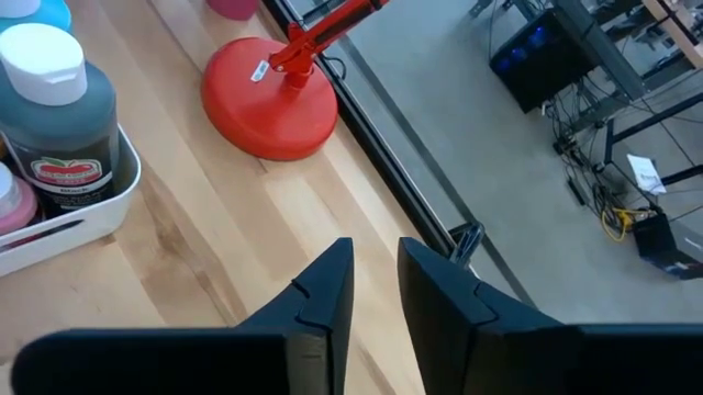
**Question:** To center the gripper on the bottle at (57, 92), go left or right?
**Answer:** left

**Question:** How far forward until the jaws are level with the bottle at (57, 92)? I need it in meters.
**Answer:** 0.062 m

